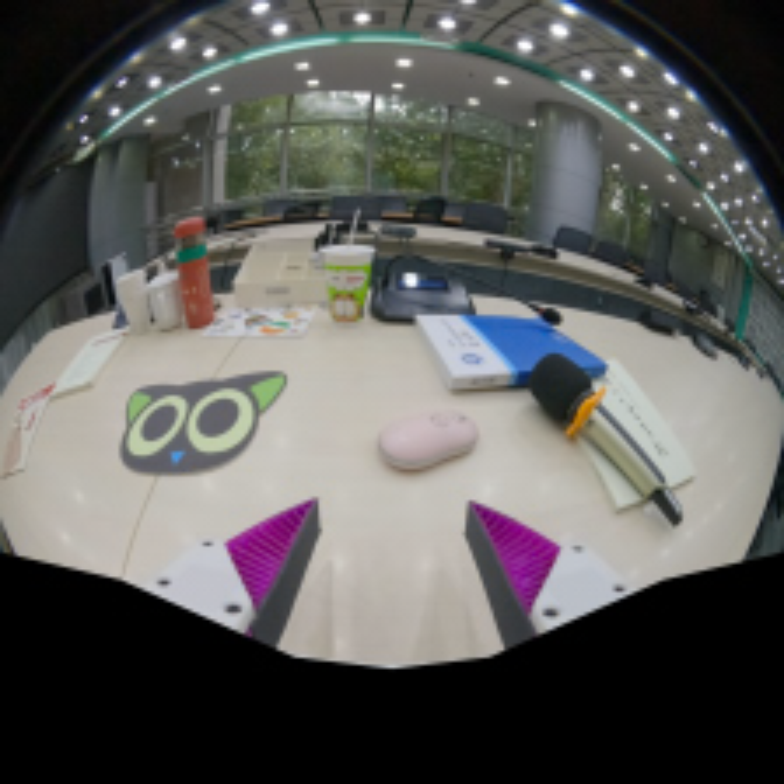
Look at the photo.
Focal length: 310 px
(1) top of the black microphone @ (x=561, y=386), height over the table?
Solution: Approximately 7.1cm
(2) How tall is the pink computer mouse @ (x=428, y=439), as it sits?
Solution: Approximately 3.0cm
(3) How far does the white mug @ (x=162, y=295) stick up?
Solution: Approximately 10.9cm
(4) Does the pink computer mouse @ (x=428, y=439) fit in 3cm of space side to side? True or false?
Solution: False
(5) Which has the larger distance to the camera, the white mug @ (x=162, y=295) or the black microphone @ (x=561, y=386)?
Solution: The white mug
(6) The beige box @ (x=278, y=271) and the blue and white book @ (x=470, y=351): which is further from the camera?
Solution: The beige box
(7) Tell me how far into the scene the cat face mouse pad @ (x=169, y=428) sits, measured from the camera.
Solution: Approximately 29.0cm
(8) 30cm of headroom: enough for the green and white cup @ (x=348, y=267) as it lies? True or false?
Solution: True
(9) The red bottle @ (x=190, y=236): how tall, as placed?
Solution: Approximately 20.4cm
